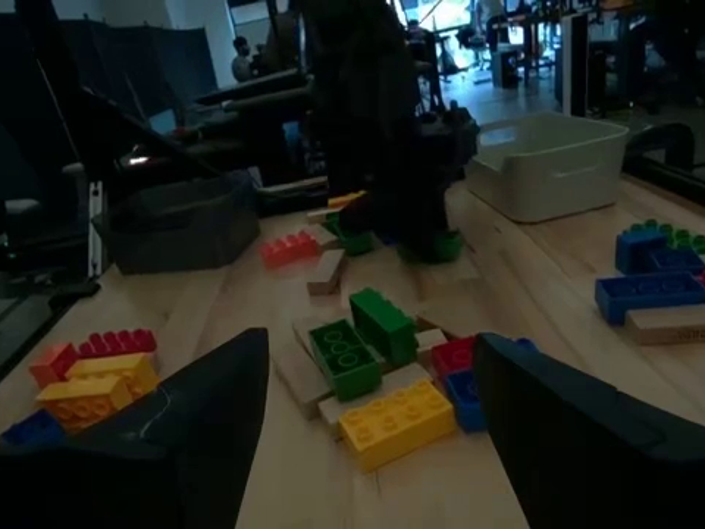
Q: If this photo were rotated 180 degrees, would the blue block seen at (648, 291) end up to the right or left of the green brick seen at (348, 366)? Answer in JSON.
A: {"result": "left"}
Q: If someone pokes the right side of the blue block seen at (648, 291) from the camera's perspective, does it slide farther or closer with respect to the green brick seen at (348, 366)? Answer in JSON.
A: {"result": "closer"}
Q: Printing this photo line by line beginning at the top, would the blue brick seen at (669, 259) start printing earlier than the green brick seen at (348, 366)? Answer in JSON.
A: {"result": "yes"}
